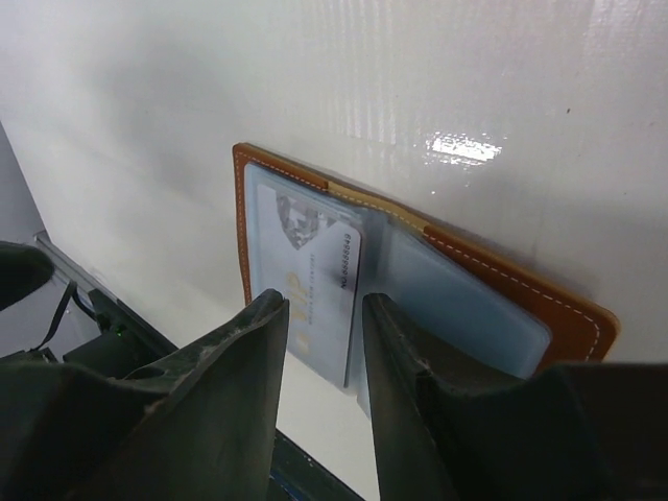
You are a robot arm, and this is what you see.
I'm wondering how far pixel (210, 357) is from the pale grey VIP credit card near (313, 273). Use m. 0.093m.
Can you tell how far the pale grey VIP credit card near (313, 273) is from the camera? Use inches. 6.8in.
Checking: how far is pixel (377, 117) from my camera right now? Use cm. 13.4cm.
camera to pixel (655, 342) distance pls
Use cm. 10.5cm.
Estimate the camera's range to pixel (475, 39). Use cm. 10.5cm.
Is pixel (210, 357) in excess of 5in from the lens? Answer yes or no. No.
